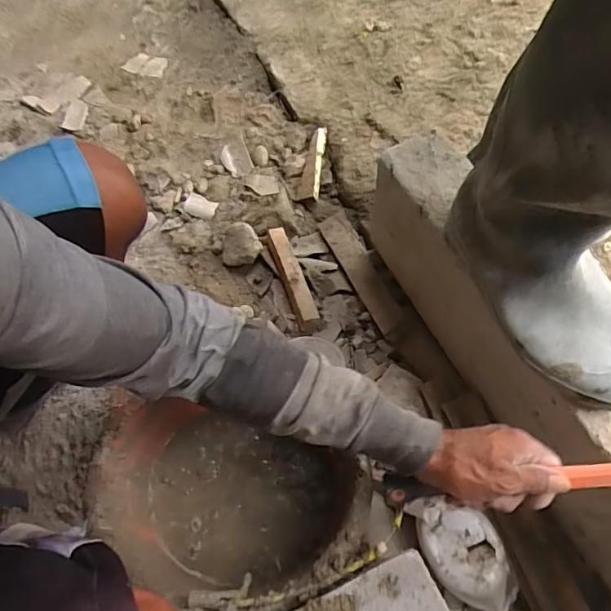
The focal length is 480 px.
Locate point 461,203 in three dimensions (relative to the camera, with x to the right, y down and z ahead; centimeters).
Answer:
(17.1, -11.1, 53.6)

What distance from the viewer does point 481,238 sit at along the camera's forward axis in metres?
0.508

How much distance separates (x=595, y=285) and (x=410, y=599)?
0.341 m

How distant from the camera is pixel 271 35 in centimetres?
108.6

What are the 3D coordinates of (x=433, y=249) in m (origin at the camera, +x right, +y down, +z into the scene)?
(0.167, -0.072, 0.634)

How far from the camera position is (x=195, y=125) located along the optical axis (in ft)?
3.333

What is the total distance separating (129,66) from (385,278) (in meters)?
0.765

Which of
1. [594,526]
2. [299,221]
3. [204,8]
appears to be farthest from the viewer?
[204,8]

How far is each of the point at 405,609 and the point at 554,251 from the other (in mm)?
350

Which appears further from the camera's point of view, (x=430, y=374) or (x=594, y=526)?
(x=430, y=374)

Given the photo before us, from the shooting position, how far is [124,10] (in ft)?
4.103

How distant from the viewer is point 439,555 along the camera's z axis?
55.7 cm

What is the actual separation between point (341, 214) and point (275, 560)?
0.588 meters

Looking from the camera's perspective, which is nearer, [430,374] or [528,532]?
[528,532]

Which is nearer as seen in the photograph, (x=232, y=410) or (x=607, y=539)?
(x=232, y=410)

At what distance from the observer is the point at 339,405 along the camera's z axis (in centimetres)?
40.1

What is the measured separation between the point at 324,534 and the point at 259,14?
109.3 centimetres

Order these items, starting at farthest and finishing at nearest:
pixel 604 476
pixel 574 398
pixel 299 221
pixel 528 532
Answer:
pixel 299 221
pixel 528 532
pixel 574 398
pixel 604 476

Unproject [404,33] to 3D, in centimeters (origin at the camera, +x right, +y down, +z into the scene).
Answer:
(22.7, -62.0, 115.1)

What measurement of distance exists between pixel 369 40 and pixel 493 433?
3.306 ft

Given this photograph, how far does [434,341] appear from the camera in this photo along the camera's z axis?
2.510ft

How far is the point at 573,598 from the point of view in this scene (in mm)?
574

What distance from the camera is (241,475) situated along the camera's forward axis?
583mm
